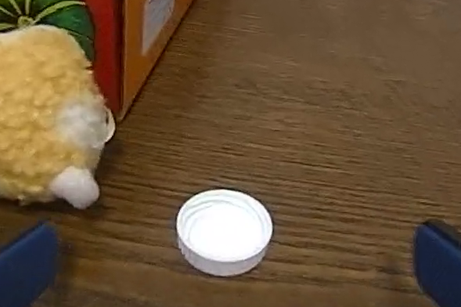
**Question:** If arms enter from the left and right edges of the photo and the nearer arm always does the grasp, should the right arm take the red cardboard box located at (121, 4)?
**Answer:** no

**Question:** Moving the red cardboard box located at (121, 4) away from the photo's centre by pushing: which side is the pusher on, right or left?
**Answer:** right

